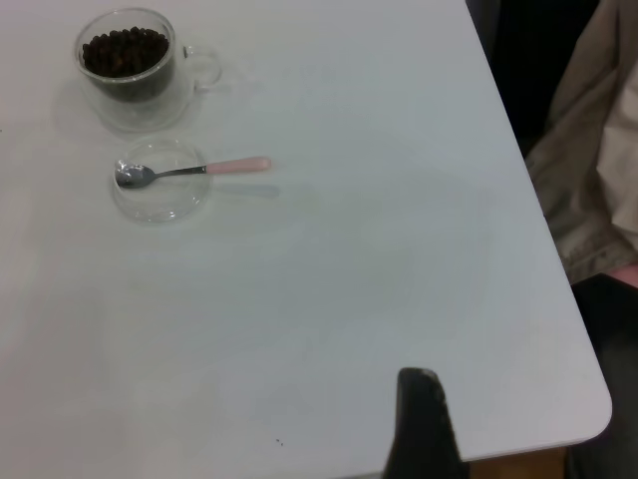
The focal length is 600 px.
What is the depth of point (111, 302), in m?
0.489
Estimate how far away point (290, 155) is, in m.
0.555
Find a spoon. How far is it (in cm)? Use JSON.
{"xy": [130, 175], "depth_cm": 54.1}
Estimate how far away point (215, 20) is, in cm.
62.9
